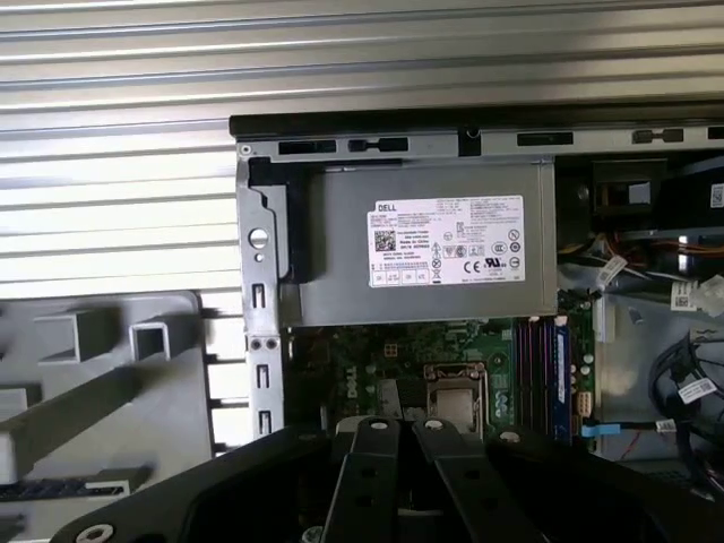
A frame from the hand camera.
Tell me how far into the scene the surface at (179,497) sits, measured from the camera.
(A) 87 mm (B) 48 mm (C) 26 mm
A
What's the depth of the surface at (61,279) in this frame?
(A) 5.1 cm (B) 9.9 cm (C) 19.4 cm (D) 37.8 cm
D
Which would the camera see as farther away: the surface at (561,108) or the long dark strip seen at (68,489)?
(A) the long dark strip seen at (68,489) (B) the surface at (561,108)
A
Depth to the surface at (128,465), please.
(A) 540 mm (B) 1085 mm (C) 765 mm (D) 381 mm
D
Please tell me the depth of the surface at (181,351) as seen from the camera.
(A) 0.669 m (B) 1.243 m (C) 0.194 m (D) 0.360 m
D
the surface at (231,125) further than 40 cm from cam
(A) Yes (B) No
B
